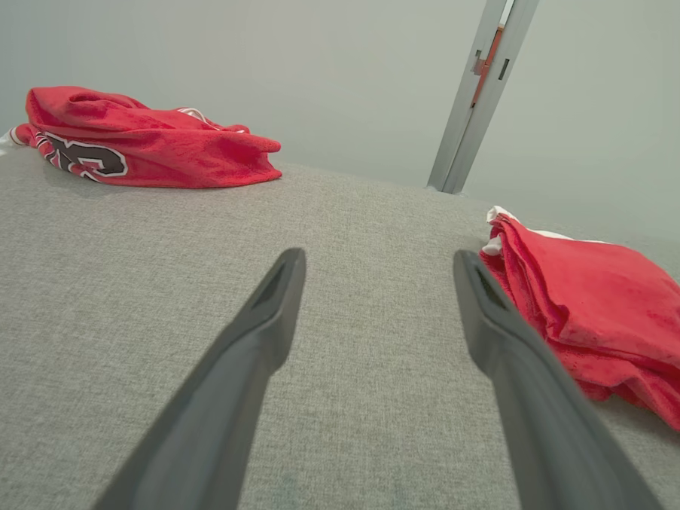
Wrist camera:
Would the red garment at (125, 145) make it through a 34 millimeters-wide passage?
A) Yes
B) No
B) No
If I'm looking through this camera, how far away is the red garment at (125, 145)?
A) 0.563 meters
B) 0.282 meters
B) 0.282 meters
